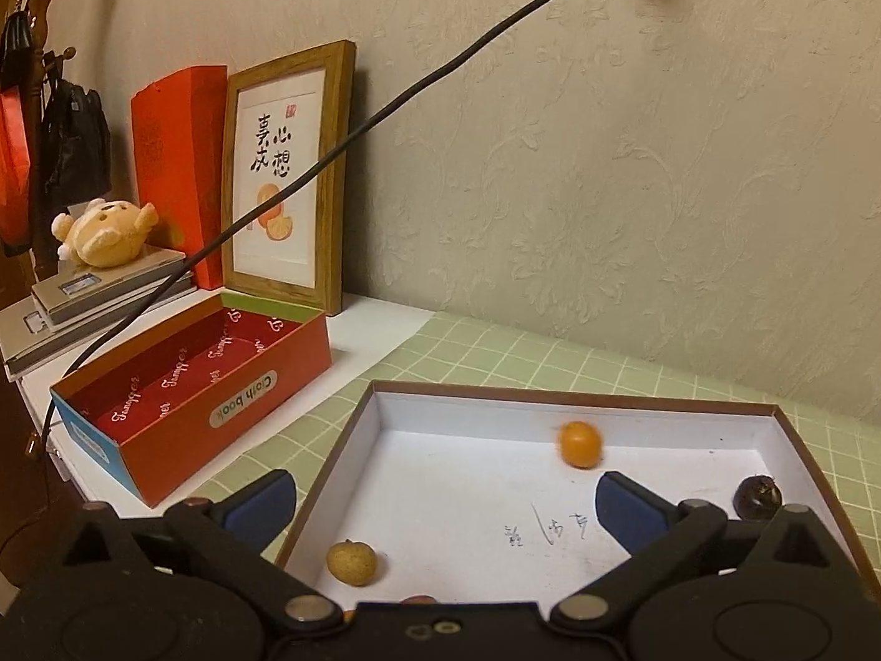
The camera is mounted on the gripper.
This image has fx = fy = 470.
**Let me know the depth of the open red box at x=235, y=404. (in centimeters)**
33.8 centimeters

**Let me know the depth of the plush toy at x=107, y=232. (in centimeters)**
55.3 centimeters

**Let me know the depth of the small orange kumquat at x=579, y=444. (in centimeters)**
30.9 centimeters

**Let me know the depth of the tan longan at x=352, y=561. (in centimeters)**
22.5 centimeters

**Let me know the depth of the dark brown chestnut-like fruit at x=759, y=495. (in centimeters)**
25.1 centimeters

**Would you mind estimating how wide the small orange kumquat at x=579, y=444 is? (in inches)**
1.3 inches

